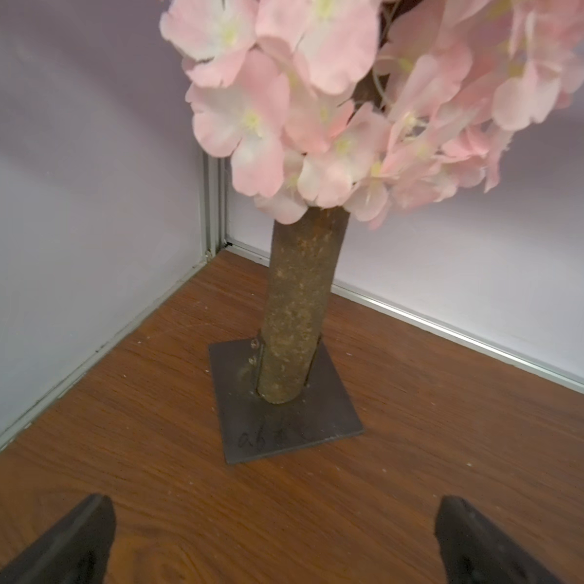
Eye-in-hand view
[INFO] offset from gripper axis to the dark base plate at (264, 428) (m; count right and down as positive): [-0.008, 0.155]
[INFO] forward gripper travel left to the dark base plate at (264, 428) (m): 0.173
